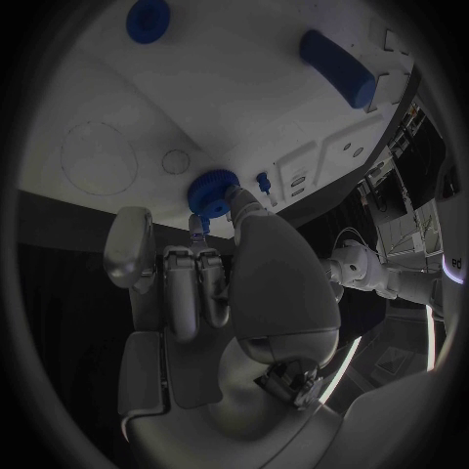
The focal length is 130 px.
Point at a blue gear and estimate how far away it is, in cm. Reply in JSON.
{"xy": [205, 195], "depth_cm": 13.1}
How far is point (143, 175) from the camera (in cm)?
9.0
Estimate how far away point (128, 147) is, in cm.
6.5
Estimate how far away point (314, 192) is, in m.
0.271
